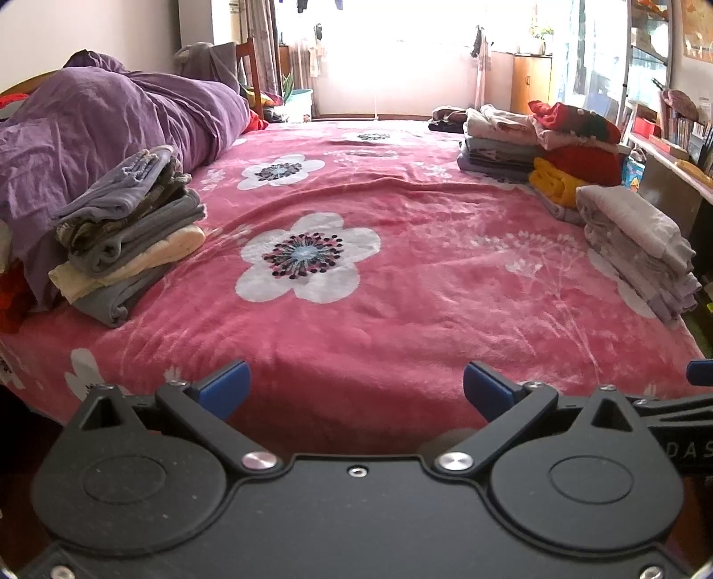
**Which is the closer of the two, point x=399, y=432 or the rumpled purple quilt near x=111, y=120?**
point x=399, y=432

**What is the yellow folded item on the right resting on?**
A grey folded cloth

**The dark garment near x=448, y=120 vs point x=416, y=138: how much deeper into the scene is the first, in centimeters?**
16.4 cm

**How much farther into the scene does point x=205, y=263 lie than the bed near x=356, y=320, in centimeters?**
9.7 cm

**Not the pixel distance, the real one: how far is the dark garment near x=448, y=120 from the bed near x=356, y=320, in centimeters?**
112.0 cm

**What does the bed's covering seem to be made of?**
Soft, plush fabric

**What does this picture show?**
A bedroom seen from behind a gripper, with stacks of folded laundry on either side of a bed and a bright window area at the back.

